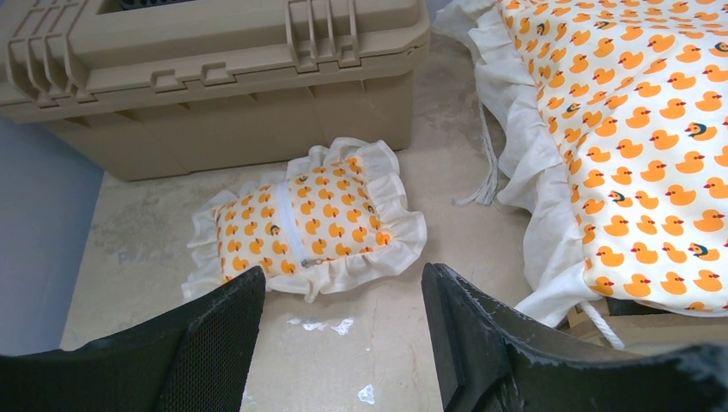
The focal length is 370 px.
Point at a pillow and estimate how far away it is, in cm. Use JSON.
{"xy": [322, 225], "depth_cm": 38.3}
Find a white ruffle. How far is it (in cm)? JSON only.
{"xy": [332, 276], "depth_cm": 37.1}
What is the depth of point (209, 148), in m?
0.457
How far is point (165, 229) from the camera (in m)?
0.474
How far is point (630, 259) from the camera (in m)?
0.249
